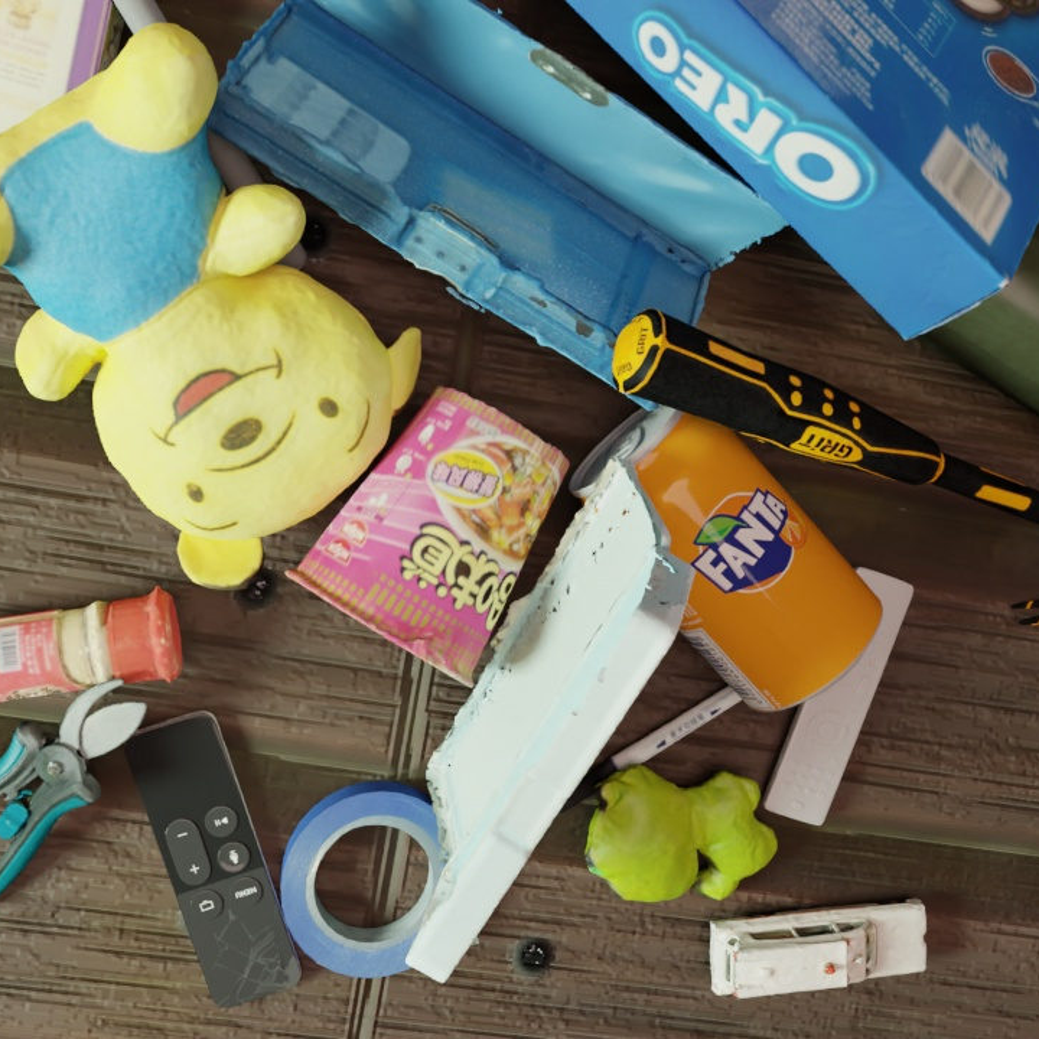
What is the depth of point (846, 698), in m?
0.655
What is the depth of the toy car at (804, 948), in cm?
66.5
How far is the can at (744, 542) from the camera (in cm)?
61.0
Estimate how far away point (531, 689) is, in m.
0.526
